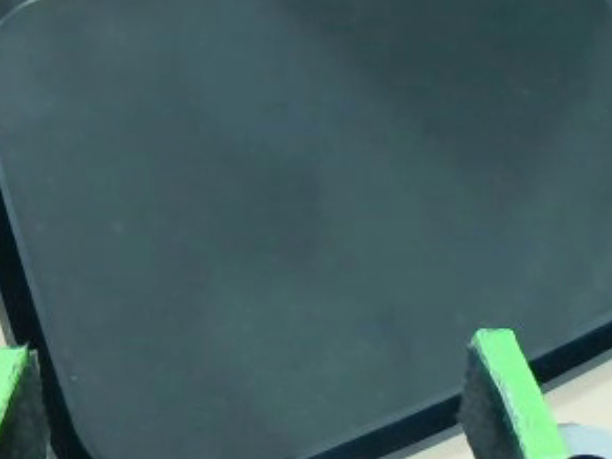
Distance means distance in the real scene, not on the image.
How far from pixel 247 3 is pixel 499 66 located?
0.409 feet

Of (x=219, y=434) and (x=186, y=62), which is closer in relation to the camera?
(x=219, y=434)

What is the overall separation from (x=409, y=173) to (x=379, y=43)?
0.064m

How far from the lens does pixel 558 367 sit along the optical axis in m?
0.325

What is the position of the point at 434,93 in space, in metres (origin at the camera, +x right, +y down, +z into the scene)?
(0.060, -0.062, 0.347)

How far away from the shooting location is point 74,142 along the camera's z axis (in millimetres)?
322

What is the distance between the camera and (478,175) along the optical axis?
34.3 centimetres

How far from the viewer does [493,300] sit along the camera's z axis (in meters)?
0.333

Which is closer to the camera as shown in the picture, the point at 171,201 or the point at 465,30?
the point at 171,201

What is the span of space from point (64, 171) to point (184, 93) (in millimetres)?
64

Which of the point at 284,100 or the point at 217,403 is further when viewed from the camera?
the point at 284,100

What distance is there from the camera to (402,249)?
13.08 inches

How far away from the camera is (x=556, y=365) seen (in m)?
0.325

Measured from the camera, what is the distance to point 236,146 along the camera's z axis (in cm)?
33.1

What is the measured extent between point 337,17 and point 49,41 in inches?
5.32

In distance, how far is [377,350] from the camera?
1.061 ft

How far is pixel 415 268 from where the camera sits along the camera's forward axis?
331 millimetres

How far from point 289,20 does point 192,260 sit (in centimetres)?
12.0

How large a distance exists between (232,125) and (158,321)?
91mm

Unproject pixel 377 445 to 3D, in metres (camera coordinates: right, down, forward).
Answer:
(0.030, 0.090, 0.311)

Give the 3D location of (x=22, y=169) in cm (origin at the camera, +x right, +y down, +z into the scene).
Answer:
(-12.4, -2.5, 31.7)
